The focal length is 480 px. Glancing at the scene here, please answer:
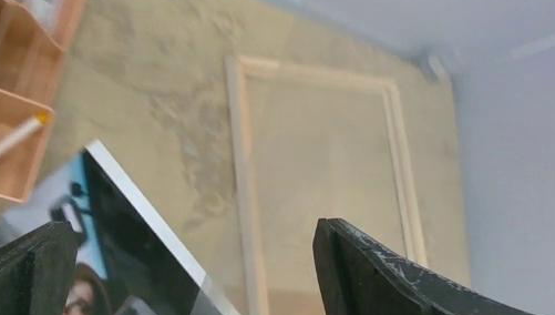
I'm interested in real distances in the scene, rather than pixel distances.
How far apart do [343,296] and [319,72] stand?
2.081ft

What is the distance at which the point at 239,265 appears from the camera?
0.583 m

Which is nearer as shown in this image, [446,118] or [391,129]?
[391,129]

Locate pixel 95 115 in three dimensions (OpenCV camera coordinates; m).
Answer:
(-0.200, -0.046, 0.502)

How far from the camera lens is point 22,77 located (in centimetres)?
40.2

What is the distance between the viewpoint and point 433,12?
2.630 feet

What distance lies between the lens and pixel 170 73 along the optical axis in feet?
1.875

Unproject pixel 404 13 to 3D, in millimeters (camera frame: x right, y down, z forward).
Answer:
(205, -235, 802)

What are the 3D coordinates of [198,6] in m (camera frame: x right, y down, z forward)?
(-0.105, -0.201, 0.620)

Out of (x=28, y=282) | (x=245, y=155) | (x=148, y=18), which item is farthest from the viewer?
(x=245, y=155)

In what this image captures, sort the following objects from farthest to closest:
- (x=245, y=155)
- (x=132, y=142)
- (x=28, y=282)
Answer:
1. (x=245, y=155)
2. (x=132, y=142)
3. (x=28, y=282)

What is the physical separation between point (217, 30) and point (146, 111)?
0.164 m

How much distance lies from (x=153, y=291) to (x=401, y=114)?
0.533 m

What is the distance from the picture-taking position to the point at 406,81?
88.0 cm

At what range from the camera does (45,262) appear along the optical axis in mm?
117

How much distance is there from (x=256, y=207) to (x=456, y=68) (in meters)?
0.552

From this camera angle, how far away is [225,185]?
0.592 metres

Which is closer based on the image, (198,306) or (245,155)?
(198,306)

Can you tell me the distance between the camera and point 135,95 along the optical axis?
0.536 metres

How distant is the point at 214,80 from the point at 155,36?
0.308 ft

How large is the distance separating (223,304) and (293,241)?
0.443ft

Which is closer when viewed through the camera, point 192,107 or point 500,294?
point 192,107

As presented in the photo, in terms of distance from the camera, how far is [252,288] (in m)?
0.587
